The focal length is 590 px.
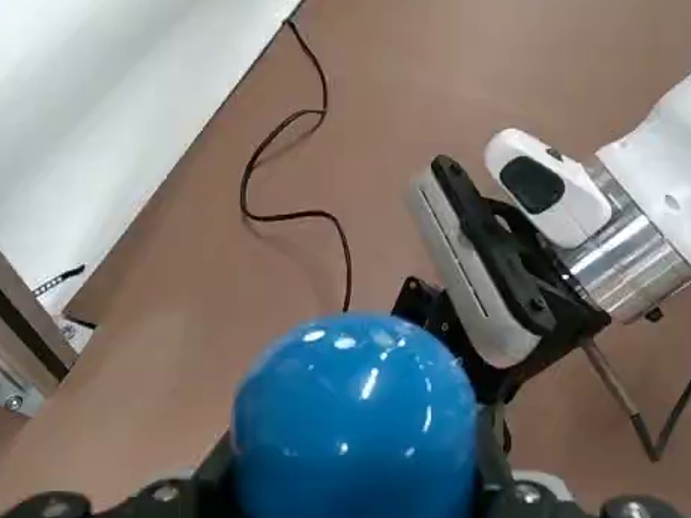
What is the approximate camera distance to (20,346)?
1.295ft

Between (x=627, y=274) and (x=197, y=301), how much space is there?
13.61 inches

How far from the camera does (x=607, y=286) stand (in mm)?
286

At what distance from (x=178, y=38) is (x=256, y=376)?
2.203 feet

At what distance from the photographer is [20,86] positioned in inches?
25.40

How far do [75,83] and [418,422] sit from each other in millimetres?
659

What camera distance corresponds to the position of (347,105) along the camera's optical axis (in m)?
0.648

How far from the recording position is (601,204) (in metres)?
0.276

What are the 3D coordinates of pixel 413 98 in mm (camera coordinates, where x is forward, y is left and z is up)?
(660, -79, 184)

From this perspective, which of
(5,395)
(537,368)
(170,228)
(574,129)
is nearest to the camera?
(537,368)

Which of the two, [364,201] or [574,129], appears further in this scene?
[574,129]

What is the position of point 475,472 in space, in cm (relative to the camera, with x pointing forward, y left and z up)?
(11.6, -2.6, -4.3)

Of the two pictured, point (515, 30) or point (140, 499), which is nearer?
point (140, 499)

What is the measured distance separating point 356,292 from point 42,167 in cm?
32.9

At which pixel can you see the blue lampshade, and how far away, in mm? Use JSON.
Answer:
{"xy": [353, 440], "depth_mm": 109}

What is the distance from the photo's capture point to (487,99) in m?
0.665

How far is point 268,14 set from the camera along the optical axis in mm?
742

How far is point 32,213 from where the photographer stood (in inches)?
21.68
